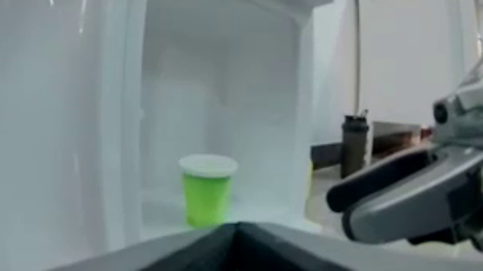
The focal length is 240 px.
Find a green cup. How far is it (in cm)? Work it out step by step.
Location: (208, 190)
Endpoints: (183, 190), (229, 190)
Size in pixels = 229 - 183 = 46 px
Real size: about 5.3 cm
Distance = focal length * real size / size in pixels = 240 * 5.3 / 46 = 27.7 cm
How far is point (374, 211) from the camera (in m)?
0.112
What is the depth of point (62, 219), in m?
0.119
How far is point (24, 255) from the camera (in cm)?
9.0
